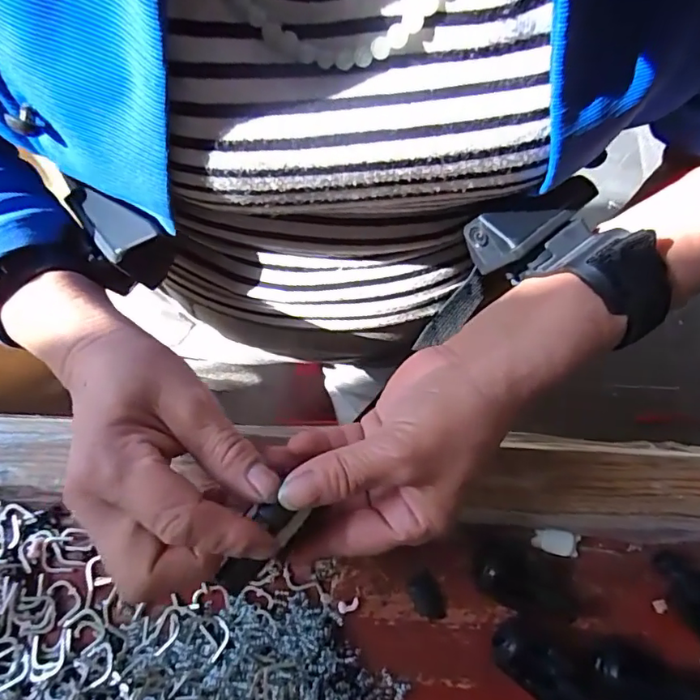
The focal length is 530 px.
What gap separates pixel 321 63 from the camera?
0.627 ft

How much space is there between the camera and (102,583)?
275mm

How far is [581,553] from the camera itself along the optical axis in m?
0.29

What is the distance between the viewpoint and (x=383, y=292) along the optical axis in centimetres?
32.6

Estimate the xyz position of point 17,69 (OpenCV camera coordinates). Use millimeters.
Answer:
(-115, -97, 182)

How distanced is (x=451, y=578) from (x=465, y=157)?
21.3cm

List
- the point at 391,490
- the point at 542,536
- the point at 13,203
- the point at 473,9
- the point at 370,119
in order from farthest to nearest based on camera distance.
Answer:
the point at 542,536 → the point at 13,203 → the point at 391,490 → the point at 370,119 → the point at 473,9

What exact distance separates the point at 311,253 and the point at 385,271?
0.156 feet

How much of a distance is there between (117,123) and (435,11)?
0.12 m

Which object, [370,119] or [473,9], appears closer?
[473,9]

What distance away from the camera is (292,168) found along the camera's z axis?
8.18 inches

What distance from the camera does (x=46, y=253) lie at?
0.25 meters

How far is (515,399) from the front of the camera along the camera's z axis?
8.48 inches

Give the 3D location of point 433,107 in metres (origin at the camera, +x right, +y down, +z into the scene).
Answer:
(0.031, -0.092, 0.199)

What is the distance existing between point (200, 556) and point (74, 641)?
5.05 inches

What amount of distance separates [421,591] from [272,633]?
80mm

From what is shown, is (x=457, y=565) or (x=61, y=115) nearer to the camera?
(x=61, y=115)

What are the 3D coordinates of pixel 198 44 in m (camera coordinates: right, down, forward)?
(-0.052, -0.105, 0.180)

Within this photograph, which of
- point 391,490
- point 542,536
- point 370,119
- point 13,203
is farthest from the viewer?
point 542,536

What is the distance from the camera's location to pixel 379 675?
0.880 ft

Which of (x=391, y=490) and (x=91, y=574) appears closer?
(x=391, y=490)

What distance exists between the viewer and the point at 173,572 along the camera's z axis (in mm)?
192

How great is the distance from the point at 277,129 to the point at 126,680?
10.30 inches
